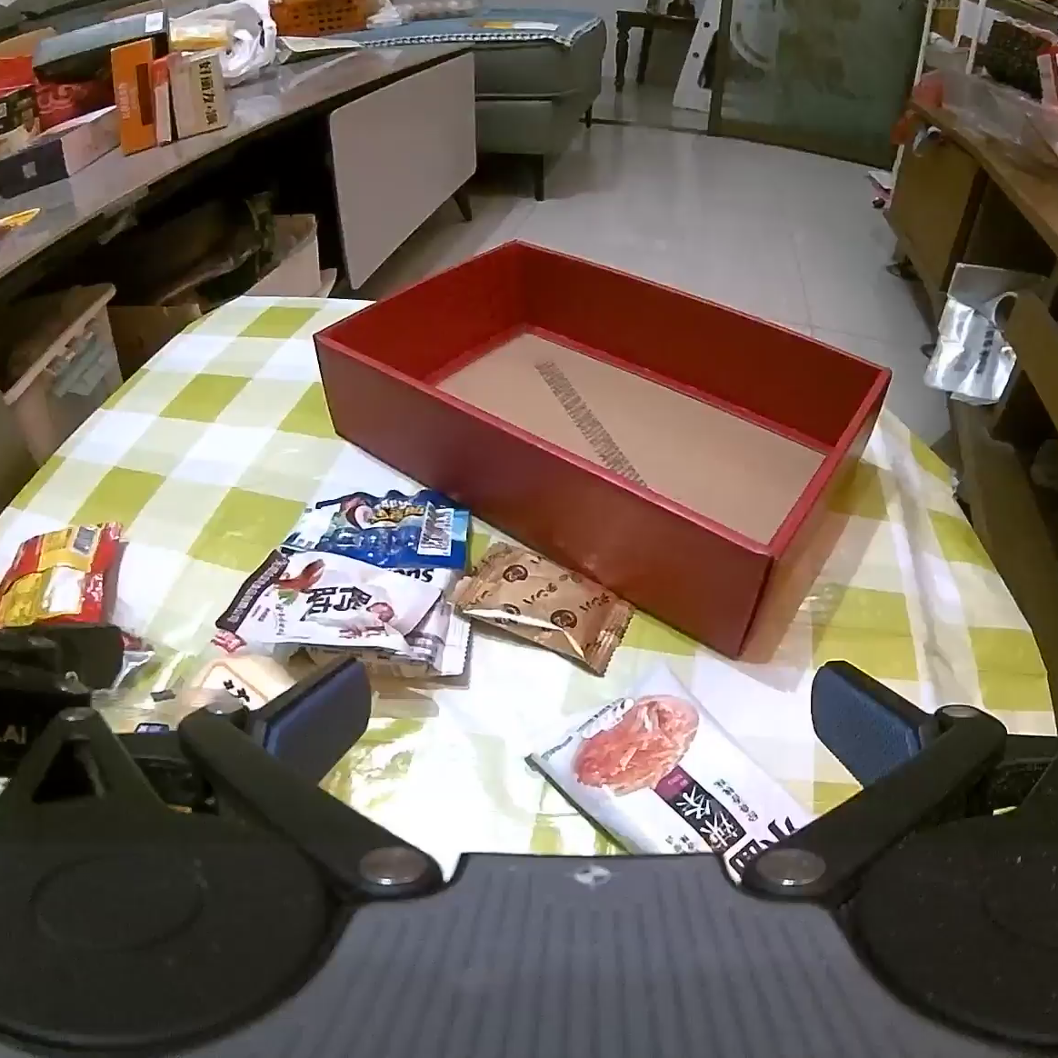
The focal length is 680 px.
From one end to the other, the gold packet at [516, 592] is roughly 78 mm.
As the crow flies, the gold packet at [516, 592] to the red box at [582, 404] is 164 mm.
